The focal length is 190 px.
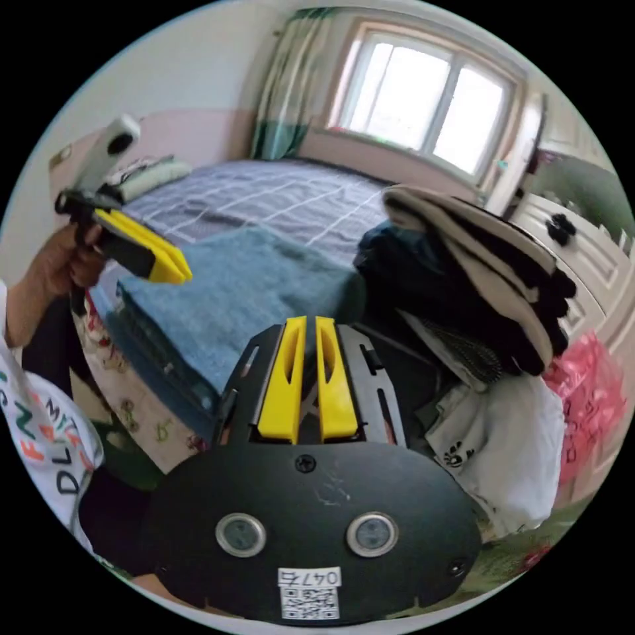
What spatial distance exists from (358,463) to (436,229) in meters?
0.185

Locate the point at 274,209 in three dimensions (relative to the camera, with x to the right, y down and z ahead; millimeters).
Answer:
(-147, -361, 526)

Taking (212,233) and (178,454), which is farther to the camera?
(212,233)

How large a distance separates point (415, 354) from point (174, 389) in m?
0.343

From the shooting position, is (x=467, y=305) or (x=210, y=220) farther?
(x=210, y=220)

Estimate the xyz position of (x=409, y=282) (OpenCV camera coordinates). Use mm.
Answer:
(105, -45, 201)

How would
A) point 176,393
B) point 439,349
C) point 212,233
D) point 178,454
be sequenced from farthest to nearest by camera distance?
1. point 212,233
2. point 439,349
3. point 176,393
4. point 178,454

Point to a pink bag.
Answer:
(589,389)

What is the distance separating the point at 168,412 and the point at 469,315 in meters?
0.366

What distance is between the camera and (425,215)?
137 mm

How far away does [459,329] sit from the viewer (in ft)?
0.619

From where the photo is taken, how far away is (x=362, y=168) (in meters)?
1.280

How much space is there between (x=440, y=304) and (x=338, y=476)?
21.1 cm

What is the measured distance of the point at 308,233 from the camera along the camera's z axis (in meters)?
0.459

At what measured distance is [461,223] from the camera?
126 mm

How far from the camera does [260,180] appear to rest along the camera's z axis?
72.5 cm

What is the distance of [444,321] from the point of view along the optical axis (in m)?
0.200

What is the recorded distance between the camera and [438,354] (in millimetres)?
230
